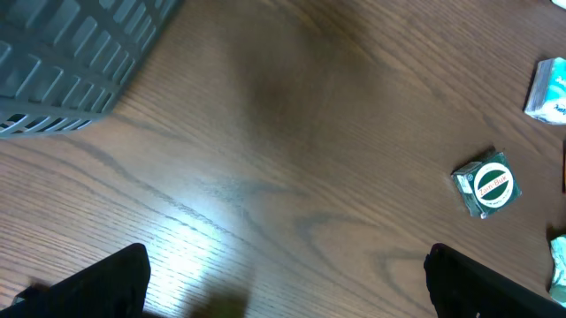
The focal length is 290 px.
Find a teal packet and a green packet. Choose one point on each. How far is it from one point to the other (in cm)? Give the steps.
Teal packet: at (545, 109), depth: about 35.7 cm
Green packet: at (484, 179), depth: about 35.0 cm
Offset across the image: about 12.1 cm
Depth offset = 35.7 - 35.0 = 0.7 cm
Straight-line distance = sqrt(offset across the image^2 + depth offset^2) = sqrt(12.1^2 + 0.7^2) = 12.1 cm
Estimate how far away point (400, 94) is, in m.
0.357
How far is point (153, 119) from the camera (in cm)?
31.4
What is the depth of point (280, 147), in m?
0.336
